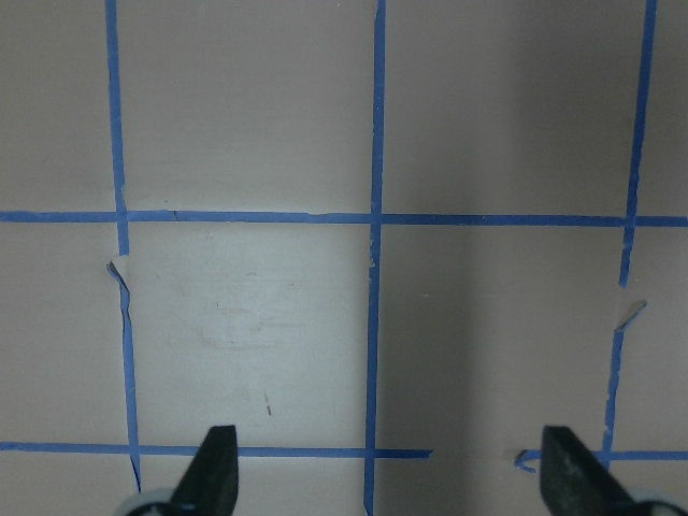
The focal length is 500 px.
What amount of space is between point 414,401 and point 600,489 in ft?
1.313

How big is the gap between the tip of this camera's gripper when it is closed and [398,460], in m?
0.383

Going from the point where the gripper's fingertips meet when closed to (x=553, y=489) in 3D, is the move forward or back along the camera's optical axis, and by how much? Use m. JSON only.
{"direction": "back", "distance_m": 0.023}

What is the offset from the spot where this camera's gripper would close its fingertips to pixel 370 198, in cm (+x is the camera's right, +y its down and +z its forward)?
(1.0, -11.6, 31.1)

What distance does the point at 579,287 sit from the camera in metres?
0.483

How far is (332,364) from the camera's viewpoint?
496 millimetres

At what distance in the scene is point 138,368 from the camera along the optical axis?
498mm

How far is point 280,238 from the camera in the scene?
47.7cm

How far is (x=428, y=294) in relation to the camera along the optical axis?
1.591 feet

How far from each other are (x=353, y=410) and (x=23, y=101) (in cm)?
42.9

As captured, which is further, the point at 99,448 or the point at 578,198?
the point at 99,448

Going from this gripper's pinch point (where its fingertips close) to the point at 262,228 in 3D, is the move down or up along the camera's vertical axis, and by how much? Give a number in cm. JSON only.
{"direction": "up", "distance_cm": 8.8}

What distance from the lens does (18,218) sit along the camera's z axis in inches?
18.72

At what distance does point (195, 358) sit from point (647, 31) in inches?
20.57

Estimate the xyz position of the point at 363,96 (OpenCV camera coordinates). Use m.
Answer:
(0.016, -0.150, 0.456)

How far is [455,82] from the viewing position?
0.455 meters

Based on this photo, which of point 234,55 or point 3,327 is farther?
point 3,327

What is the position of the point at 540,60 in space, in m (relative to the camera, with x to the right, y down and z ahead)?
(0.175, -0.181, 0.452)

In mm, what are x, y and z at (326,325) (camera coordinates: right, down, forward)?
(-20, 64, 490)

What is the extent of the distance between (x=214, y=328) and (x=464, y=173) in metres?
0.284

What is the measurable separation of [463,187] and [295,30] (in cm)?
21.0

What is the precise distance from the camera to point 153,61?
45.3 cm

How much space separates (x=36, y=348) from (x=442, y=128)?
45.1 cm

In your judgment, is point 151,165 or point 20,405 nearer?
point 151,165

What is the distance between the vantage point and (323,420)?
19.89 inches
